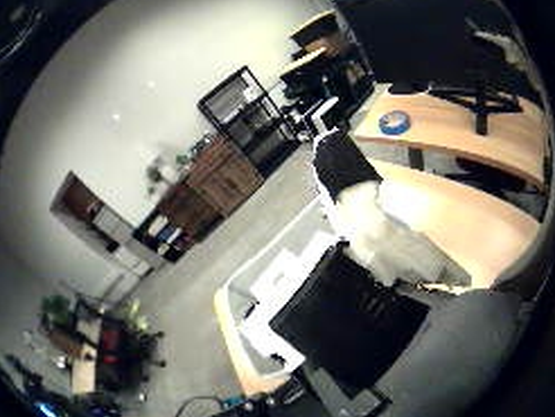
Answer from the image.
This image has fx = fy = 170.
> I need to know which is nearer the camera, the surface at (400, 161) or the surface at (217, 237).
The surface at (400, 161).
> Estimate how far from the lens the surface at (204, 321) is.
Roughly 1.46 m.
> At what distance from the camera does the surface at (301, 134) appear?
Roughly 2.59 m.
